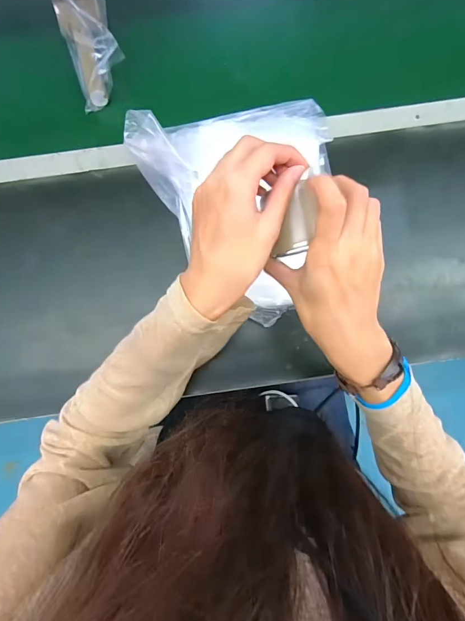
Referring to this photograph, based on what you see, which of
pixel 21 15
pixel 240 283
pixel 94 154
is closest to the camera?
pixel 240 283

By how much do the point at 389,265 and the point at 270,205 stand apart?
26.6 cm

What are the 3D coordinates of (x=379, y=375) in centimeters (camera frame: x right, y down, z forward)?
(12.1, 5.3, 29.9)

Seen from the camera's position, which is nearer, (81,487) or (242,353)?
(81,487)

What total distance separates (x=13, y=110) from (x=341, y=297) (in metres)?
0.828

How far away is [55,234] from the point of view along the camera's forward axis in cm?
44.0

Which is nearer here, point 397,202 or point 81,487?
point 81,487

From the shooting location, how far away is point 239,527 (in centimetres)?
23.2

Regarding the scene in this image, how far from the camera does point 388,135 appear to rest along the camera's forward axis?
0.460 metres

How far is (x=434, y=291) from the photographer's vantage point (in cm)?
45.3

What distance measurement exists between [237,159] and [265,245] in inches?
2.54

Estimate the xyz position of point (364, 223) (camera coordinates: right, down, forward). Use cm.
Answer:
(10.2, -6.8, 27.3)

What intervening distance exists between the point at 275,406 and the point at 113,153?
0.398 m

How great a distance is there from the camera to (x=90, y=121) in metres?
0.838

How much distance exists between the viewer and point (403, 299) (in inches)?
18.02

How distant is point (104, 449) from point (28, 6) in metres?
0.829

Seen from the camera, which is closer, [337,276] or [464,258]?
[337,276]

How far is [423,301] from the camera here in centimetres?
45.4

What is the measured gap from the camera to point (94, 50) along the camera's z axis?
425mm

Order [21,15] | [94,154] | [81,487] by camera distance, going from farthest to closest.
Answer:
[21,15] → [94,154] → [81,487]

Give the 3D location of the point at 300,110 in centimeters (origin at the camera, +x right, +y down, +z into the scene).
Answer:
(8.7, -25.8, 44.2)

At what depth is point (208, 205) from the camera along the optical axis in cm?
25.1

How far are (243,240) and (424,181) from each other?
0.343 metres
